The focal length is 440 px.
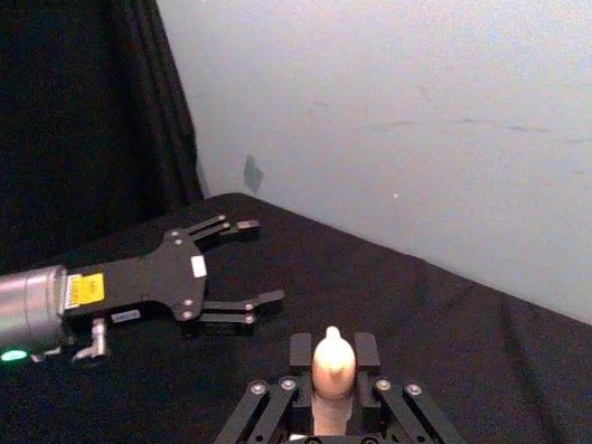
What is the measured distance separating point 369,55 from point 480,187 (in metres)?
0.191

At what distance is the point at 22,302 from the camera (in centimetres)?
29.1

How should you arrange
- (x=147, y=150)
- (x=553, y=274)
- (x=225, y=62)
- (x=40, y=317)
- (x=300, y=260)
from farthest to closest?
1. (x=147, y=150)
2. (x=225, y=62)
3. (x=300, y=260)
4. (x=553, y=274)
5. (x=40, y=317)

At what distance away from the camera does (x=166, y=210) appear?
0.972 meters

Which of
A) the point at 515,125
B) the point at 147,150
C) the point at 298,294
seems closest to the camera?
the point at 515,125

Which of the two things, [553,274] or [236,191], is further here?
[236,191]

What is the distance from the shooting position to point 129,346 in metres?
0.472

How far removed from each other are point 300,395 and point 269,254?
1.575 feet

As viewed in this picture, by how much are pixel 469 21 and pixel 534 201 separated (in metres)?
0.175

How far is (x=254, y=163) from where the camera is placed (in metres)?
0.782

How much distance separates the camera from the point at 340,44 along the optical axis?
512 millimetres

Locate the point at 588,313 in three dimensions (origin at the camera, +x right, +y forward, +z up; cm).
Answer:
(27.1, 39.9, -8.5)

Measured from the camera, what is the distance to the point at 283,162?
2.314ft

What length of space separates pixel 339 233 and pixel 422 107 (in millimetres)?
236

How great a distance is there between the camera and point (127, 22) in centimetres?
82.4

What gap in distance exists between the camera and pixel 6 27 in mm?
748

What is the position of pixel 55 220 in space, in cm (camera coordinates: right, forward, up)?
(-47.0, 87.4, 0.3)

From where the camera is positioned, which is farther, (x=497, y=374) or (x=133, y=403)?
(x=133, y=403)

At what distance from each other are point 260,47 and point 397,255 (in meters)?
0.358

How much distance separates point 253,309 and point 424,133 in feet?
0.920

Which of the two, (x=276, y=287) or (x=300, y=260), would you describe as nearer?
(x=276, y=287)

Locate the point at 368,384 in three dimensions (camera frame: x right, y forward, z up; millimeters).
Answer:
(23, 140, -51)

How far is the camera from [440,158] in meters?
0.466
